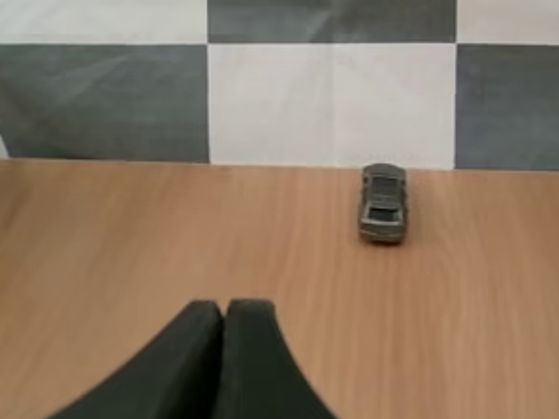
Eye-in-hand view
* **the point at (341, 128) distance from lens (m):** 0.465
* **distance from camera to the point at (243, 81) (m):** 0.466
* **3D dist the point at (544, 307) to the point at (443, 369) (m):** 0.067
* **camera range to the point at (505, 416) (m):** 0.295
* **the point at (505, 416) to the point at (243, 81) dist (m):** 0.262
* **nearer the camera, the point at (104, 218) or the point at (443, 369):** point at (443, 369)
